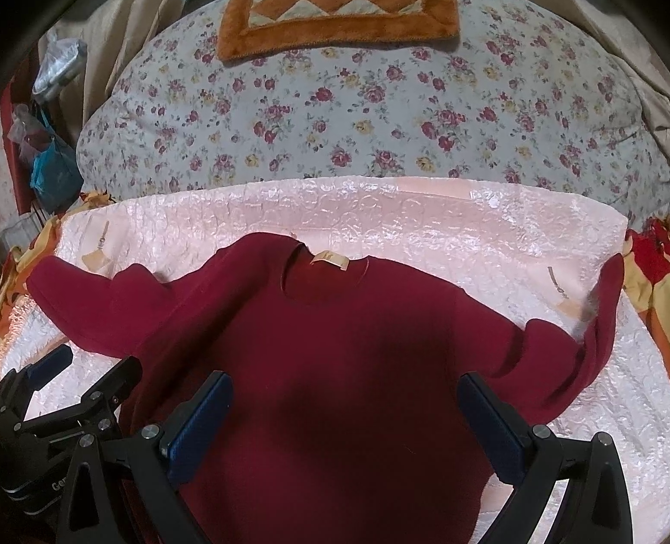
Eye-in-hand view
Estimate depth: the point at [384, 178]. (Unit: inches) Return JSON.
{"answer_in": 12.8}
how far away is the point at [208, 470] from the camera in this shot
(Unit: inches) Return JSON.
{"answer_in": 5.1}
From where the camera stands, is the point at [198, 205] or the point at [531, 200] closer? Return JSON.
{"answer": "point at [531, 200]"}
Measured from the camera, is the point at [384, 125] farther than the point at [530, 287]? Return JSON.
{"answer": true}
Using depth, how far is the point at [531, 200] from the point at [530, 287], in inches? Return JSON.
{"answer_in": 5.2}
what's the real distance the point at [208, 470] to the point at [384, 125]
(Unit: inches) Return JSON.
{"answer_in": 17.1}
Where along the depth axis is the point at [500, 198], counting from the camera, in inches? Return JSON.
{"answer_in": 11.8}
